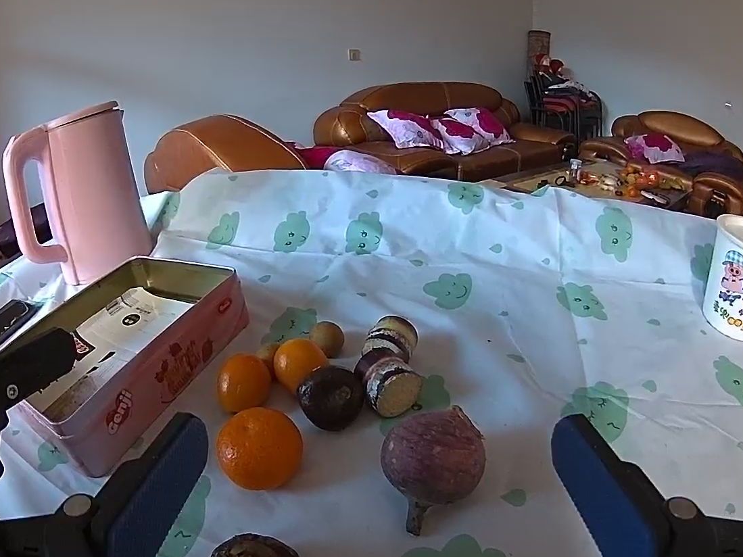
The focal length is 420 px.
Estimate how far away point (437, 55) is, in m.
3.13
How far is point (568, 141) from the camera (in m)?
3.20
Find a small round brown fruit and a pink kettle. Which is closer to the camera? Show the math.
Small round brown fruit: pixel (330, 397), depth ≈ 23.5 cm
Pink kettle: pixel (86, 172), depth ≈ 38.4 cm
Compare the depths: 23.5 < 38.4
Closer to the camera: small round brown fruit
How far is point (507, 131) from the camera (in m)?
3.22
